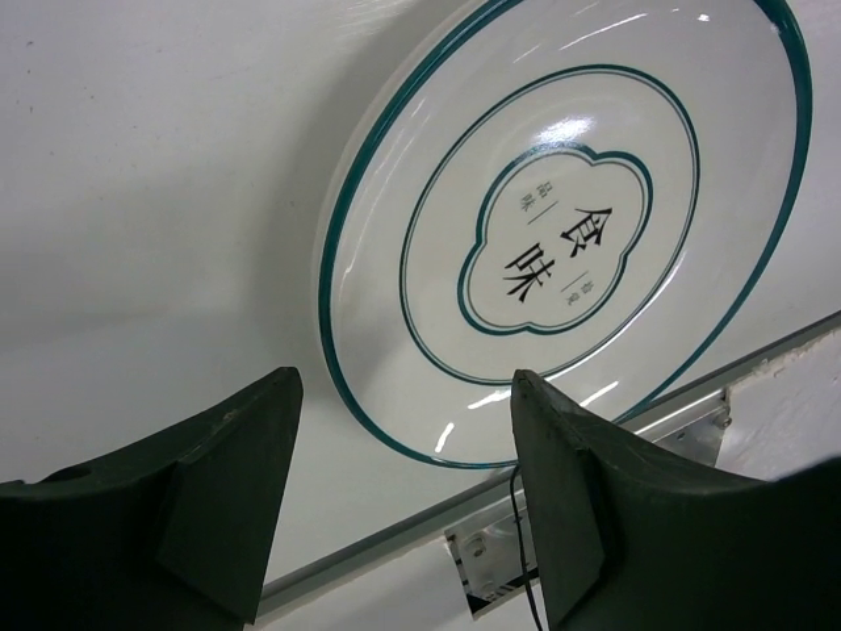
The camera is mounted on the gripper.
Operator: For alignment with the white plate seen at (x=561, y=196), what lateral step should the arm take?
Robot: right by 5.5 centimeters
Operator: How much reach is still needed along the approach axis to get level with the white plate?
Robot: roughly 7.0 centimeters
